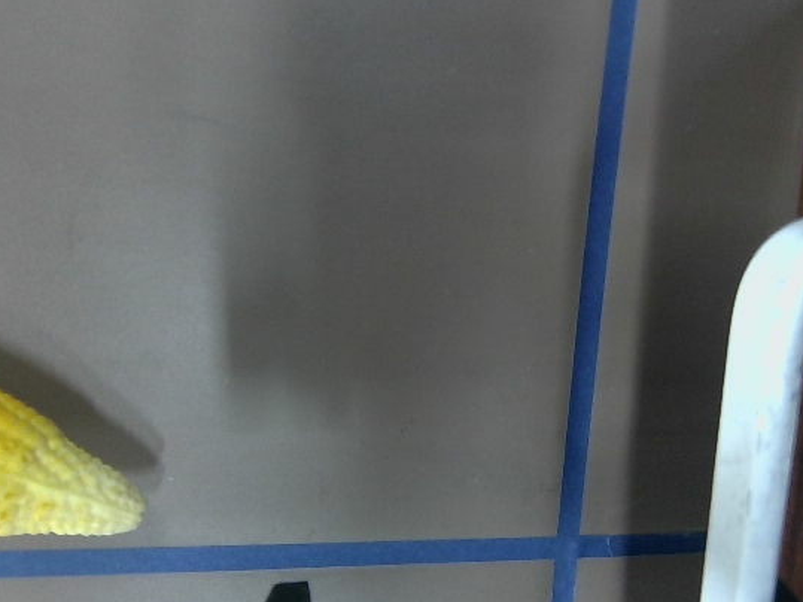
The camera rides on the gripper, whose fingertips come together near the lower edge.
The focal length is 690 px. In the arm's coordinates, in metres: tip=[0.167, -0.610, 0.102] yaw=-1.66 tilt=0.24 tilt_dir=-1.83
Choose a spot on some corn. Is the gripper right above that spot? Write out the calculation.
Corn: at (45, 485)
Spot straight below the gripper: (432, 456)
Gap right in the picture: about -0.121 m
Gap up in the picture: about 0.013 m (as if seen from straight overhead; perspective puts the point's pixel below the landing spot)
Picture right, in the arm's axes = (cos(yaw), sin(yaw)) = (cos(-1.66), sin(-1.66)) = (-0.089, -0.996)
Picture up, in the arm's axes = (-sin(yaw), cos(yaw)) = (0.996, -0.089)
Move = gap right * picture right + gap up * picture up = -0.121 * (-0.089, -0.996) + 0.013 * (0.996, -0.089) = (0.024, 0.119) m
Target = tip + move = (0.167, -0.610) + (0.024, 0.119) = (0.191, -0.491) m
Distance to move = sqrt(0.024^2 + 0.119^2) = 0.121 m
Lined up (within 0.02 m)? 0.121 >= 0.02, so no
